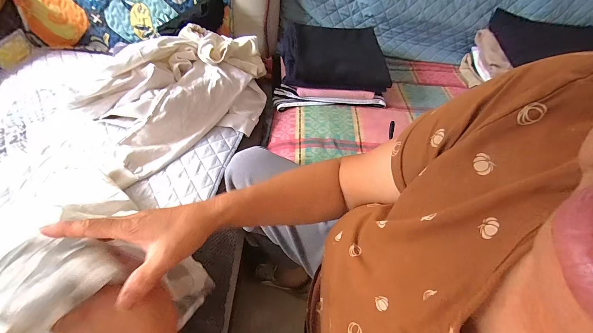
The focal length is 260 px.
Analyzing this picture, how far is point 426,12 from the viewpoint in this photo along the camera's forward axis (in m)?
0.856

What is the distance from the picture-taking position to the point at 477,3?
85.3 centimetres

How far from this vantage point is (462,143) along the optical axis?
0.208 metres

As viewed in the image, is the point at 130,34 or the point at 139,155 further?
the point at 130,34

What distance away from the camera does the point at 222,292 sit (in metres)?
0.460

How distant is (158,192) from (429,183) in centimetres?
50.0

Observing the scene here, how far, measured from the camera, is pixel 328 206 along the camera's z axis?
15.51 inches

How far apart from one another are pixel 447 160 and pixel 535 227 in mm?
76

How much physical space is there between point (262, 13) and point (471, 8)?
27.00 inches

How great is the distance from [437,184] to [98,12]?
3.473ft

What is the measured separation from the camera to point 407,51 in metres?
0.918

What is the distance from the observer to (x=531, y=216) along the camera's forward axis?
6.46 inches

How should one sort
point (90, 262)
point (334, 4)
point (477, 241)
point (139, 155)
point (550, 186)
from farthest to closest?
point (334, 4) > point (139, 155) > point (90, 262) > point (477, 241) > point (550, 186)

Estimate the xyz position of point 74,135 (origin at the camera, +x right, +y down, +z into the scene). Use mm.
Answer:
(-522, -72, 611)

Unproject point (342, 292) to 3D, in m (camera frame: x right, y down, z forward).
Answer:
(0.052, 0.141, 0.292)

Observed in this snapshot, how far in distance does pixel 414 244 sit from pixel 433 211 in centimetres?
4.2

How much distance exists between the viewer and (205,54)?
0.620 meters

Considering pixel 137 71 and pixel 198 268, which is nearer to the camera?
pixel 198 268

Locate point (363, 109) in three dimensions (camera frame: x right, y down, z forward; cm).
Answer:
(19.0, -16.2, 74.2)

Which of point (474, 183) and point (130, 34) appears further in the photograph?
point (130, 34)

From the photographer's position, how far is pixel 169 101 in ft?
1.872

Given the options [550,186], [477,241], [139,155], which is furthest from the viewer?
[139,155]

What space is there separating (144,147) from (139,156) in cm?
2.4
